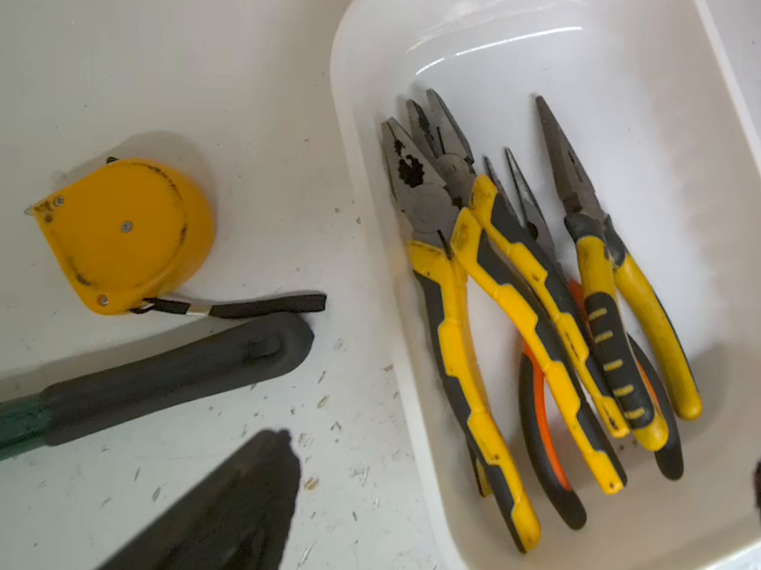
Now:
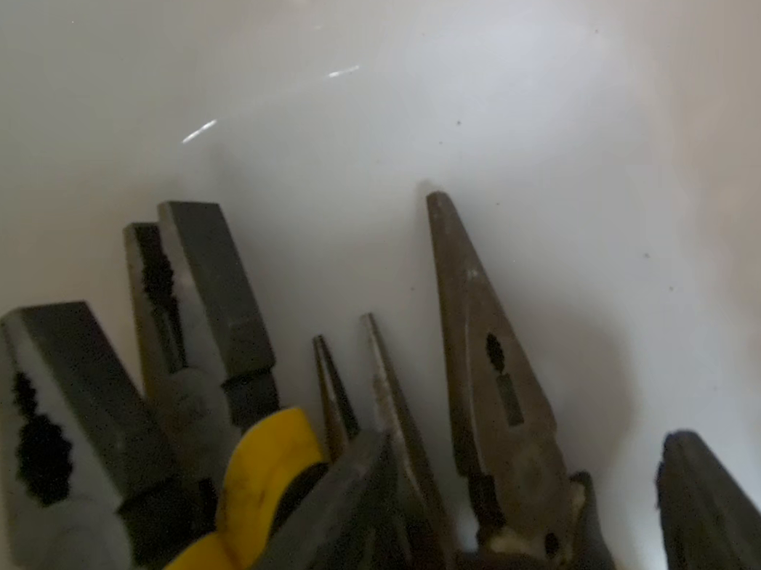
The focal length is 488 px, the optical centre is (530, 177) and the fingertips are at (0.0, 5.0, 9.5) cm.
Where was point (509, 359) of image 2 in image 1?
[577, 157]
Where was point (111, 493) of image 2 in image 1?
[441, 181]
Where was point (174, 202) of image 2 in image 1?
[431, 90]
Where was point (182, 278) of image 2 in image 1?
[441, 118]
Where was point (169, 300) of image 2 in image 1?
[432, 129]
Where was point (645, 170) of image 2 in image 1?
[627, 91]
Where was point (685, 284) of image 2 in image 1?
[645, 138]
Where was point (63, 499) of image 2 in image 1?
[420, 184]
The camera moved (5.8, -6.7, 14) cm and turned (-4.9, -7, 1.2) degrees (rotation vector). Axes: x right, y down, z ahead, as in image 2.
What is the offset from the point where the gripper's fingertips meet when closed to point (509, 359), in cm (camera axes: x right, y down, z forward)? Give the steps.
Same point in image 1: (577, 157)
Lens distortion: small
Without the rotation = (577, 157) rotated by (4.9, 7, -1.2) degrees = (638, 112)
Shift in y = 112 - 359 = -247 px
Pixels from centre = 112 - 177 = -65 px
Depth = (focal length * move down - pixels from centre * move ahead) / shift = (488 * (-6.7) - (-65) * 14) / (-247) = (-3269.6 - (-910)) / (-247) = -2359.6 / (-247) = 9.6 cm
Right of the camera ~ -0.4 cm
Down from the camera ~ 3.3 cm
From the fingertips = (right, down, depth) - fingertips = (-0.4, 3.3, 9.6) - (0.0, 5.0, 9.5) = (-0.4, -1.7, 0.1) cm
Between the fingers? maybe
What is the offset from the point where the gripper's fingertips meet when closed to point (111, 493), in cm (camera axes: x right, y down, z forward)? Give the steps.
Same point in image 1: (441, 181)
Lens distortion: small
Without the rotation = (441, 181) rotated by (4.9, 7, -1.2) degrees = (501, 141)
Shift in x = 501 - 111 = 390 px
Pixels from centre = 501 - 530 = -29 px
Depth = (focal length * move right - pixels from centre * move ahead) / shift = (488 * 5.8 - (-29) * 14) / 390 = (2830.4 - (-406)) / 390 = 3236.4 / 390 = 8.3 cm
Right of the camera ~ -7.2 cm
Down from the camera ~ 5.1 cm
From the fingertips = (right, down, depth) - fingertips = (-7.2, 5.1, 8.3) - (0.0, 5.0, 9.5) = (-7.2, 0.1, -1.2) cm
Between the fingers? no
